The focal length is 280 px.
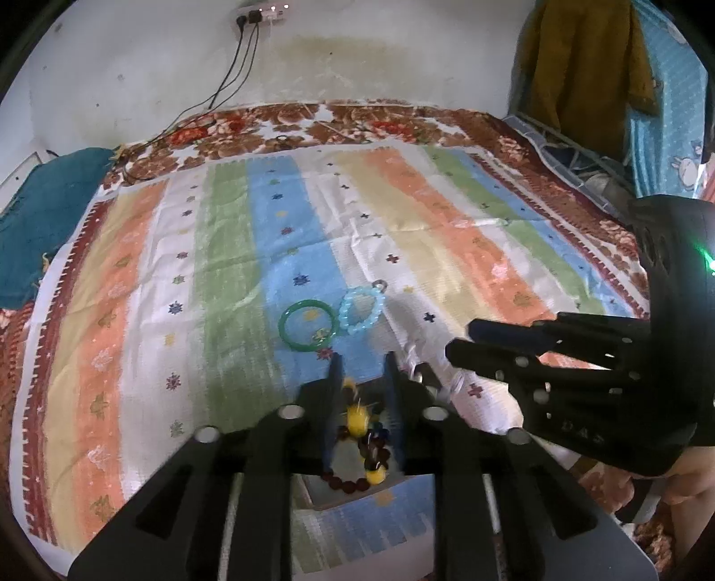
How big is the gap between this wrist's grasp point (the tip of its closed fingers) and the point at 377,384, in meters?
0.122

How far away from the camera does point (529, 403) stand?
0.090 metres

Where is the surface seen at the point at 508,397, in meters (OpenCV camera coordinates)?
(0.176, 0.124, 0.283)

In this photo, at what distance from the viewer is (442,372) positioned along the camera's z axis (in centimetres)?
30.6

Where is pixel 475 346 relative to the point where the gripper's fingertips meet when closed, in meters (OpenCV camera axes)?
(0.062, -0.007, 0.009)

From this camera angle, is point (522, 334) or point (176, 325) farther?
point (176, 325)

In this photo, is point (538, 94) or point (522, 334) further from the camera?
point (538, 94)

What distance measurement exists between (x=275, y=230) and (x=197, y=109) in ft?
2.320

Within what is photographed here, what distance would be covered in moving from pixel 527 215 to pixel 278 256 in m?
0.623

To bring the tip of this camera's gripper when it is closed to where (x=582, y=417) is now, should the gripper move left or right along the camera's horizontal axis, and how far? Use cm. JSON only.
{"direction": "right", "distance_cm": 8.0}

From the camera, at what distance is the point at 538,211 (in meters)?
0.649

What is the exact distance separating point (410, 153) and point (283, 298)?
61.6 cm

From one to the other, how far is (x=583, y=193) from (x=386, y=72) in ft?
3.060

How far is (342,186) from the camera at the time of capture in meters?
0.554

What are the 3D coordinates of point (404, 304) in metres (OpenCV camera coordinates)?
(0.056, 0.012, 0.369)

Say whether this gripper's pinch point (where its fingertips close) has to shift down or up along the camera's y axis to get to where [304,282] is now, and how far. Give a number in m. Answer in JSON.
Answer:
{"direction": "up", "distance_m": 0.053}

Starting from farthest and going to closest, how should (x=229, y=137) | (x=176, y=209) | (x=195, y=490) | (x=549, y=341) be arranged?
(x=229, y=137) > (x=176, y=209) > (x=549, y=341) > (x=195, y=490)

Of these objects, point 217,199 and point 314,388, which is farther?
point 217,199

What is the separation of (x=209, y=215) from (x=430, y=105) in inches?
39.57

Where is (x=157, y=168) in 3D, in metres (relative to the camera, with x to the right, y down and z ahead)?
(-0.595, -0.368, 0.569)

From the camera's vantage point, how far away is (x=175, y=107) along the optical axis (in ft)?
1.989

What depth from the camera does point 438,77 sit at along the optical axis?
2.785ft

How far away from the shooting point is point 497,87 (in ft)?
3.011

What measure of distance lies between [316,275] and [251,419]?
217 millimetres

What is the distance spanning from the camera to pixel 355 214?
1.606ft

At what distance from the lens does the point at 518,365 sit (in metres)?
0.111

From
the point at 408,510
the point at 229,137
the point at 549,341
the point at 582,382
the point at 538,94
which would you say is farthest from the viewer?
the point at 538,94
